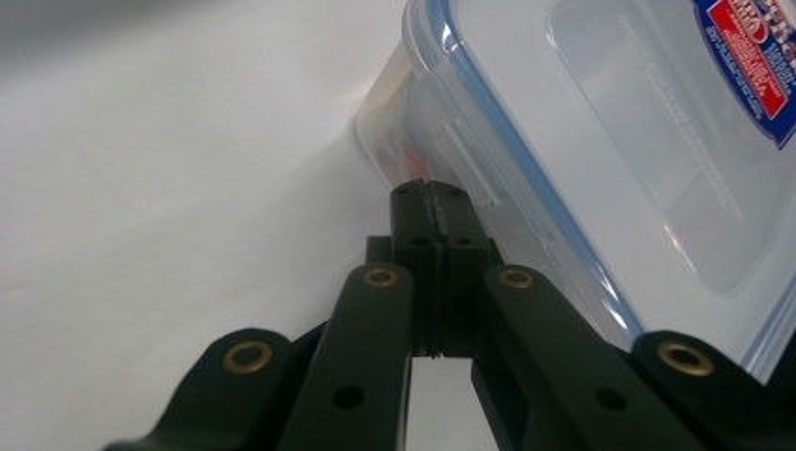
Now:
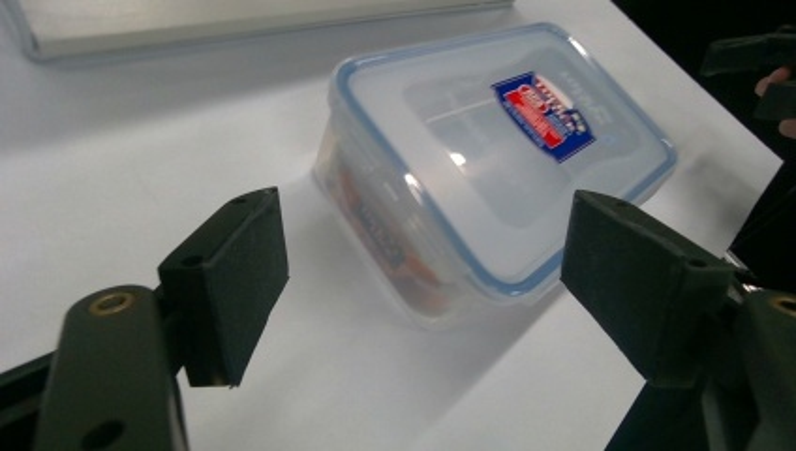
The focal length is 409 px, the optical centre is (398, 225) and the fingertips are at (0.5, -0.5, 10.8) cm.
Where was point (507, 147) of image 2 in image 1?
[704, 119]
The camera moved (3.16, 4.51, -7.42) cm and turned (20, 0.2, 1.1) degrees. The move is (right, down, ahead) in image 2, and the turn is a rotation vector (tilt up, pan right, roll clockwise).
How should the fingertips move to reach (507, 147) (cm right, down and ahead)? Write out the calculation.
In image 1: (704, 119)
Lens distortion: small
Without the rotation = (704, 119) rotated by (-20, -0.2, -1.1) degrees = (692, 259)
Shift in x = 692 - 507 = 185 px
Pixels from centre = 692 - 398 = 294 px
Depth = (focal length * move right - pixels from centre * move ahead) / shift = (409 * 3.16 - 294 * (-7.42)) / 185 = (1292.44 - (-2181.48)) / 185 = 3473.92 / 185 = 18.8 cm
Right of the camera = (x - centre x) * depth / focal length = (507 - 398) * 18.8 / 409 = 5.0 cm
Down from the camera = (y - centre y) * depth / focal length = (147 - 225) * 18.8 / 409 = -3.6 cm
Offset = (right, down, depth) - fingertips = (5.0, -3.6, 18.8) - (0.5, -0.5, 10.8) = (4.5, -3.1, 8.0) cm
If I closed now, would that point be between the fingertips? no
